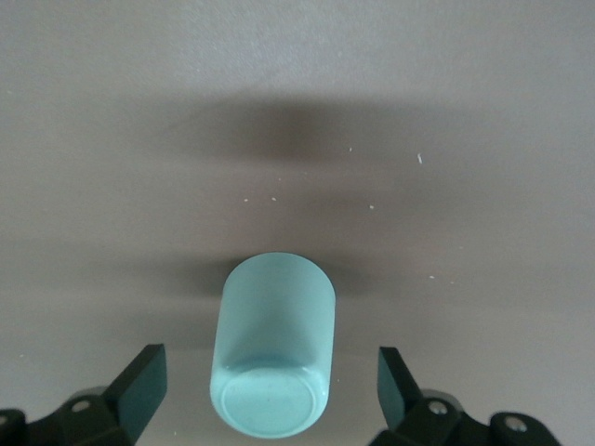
Question: Distance from the jaw tips to the mint cup along the approach axis?
Answer: 1.1cm

Question: From the hand camera, give the mint cup's vertical offset from the gripper centerline.
Answer: Up: 0.9cm

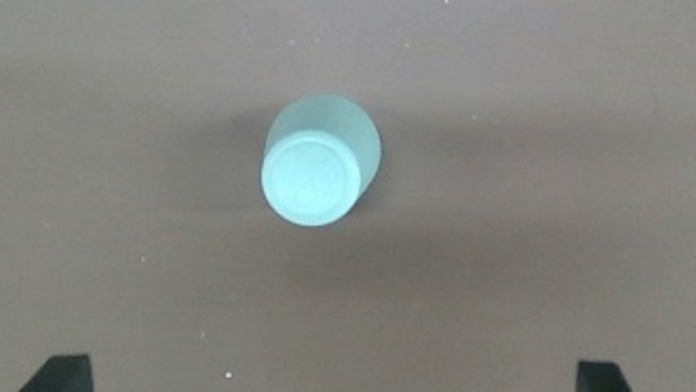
Question: Distance from the jaw tips to the pale mint green cup along the approach axis?
Answer: 29.6cm

